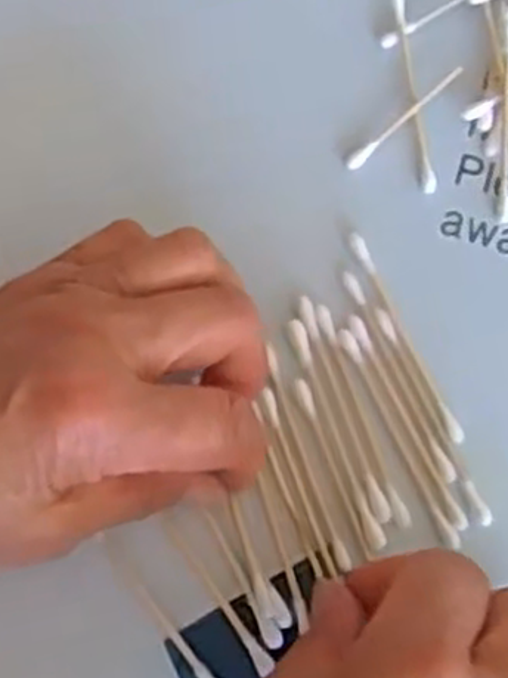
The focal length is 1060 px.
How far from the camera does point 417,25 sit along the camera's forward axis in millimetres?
362

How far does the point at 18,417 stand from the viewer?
0.27 meters

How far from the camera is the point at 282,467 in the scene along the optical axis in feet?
1.08

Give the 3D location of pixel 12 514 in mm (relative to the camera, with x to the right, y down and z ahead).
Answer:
(-62, 45, 276)

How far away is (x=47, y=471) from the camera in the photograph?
26.8 centimetres

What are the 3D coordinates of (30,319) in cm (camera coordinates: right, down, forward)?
(-6.0, -0.5, 28.3)

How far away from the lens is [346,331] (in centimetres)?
33.9

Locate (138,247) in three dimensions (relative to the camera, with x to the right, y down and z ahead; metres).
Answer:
(-0.033, -0.026, 0.299)

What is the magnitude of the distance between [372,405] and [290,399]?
26mm

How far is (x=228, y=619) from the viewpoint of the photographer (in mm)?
322

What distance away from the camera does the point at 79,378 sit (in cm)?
26.8

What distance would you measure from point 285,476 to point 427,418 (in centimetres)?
4.7

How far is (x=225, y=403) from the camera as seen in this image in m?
0.29

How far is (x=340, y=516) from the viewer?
1.071ft

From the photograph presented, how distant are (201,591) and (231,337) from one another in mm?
83
